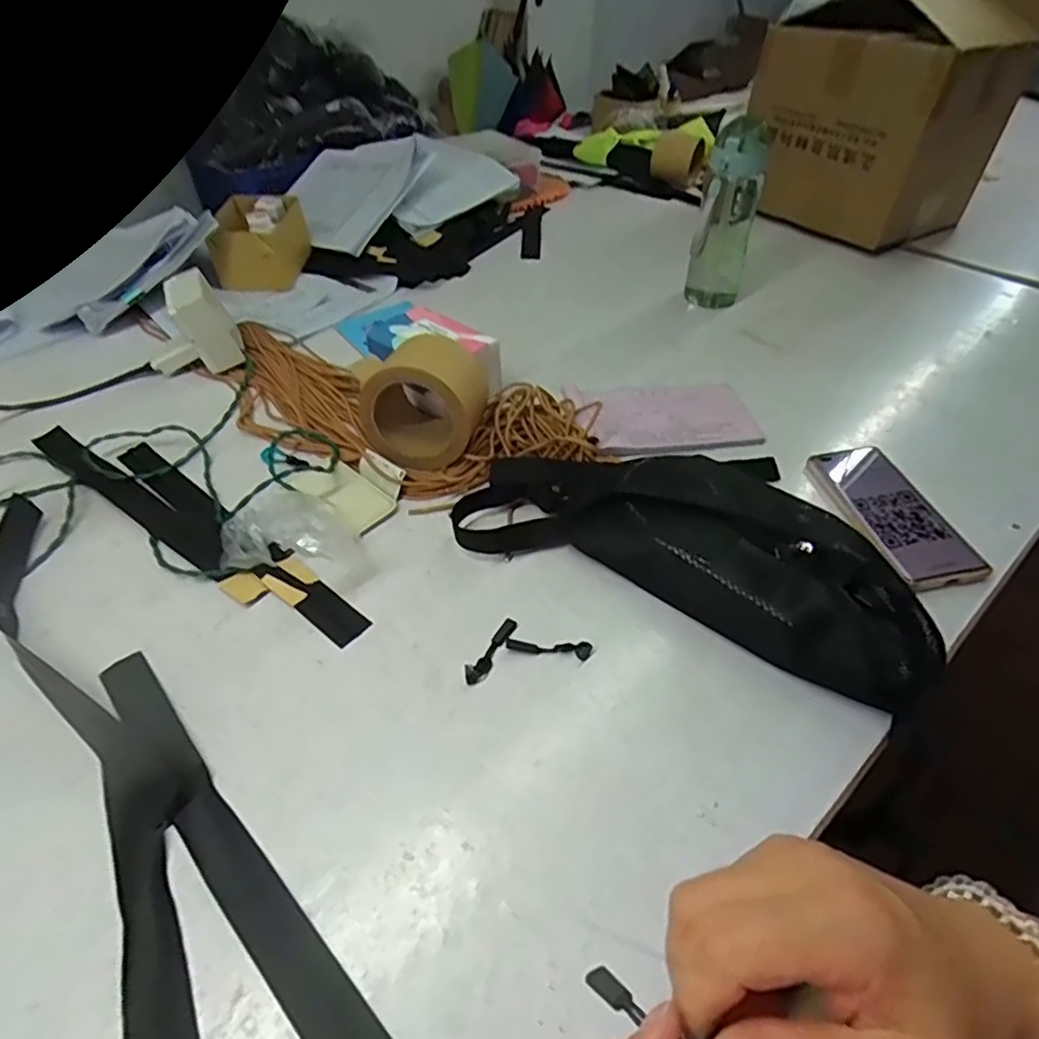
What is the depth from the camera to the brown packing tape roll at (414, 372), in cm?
59.0
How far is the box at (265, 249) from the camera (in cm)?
89.6
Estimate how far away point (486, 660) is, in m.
0.461
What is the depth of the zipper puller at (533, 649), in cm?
46.8
